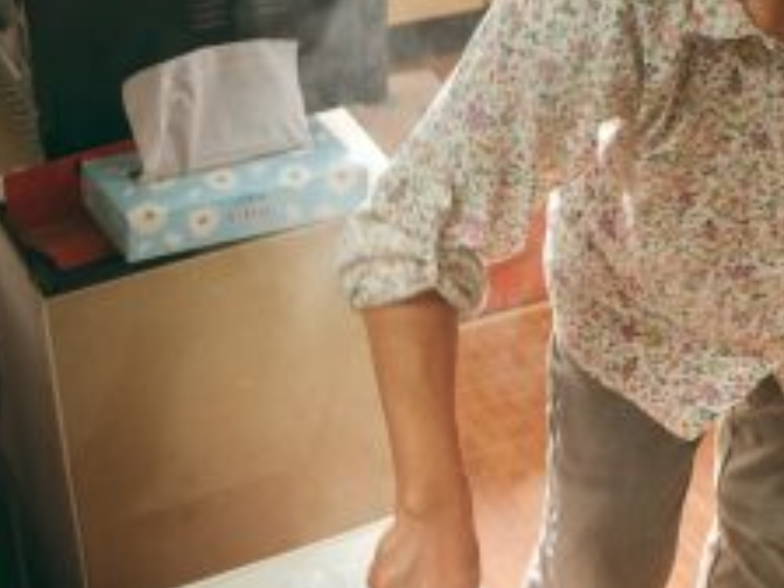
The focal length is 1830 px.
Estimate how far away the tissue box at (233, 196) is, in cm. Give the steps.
Edge pixels: (91, 217), (384, 156)
Physical size: about 30.5 cm
Size in the image = sqrt((384 - 91)^2 + (217 - 156)^2) = 299 px
Distance = focal length * physical size / size in the image = 1830 * 30.5 / 299 = 186.7 cm
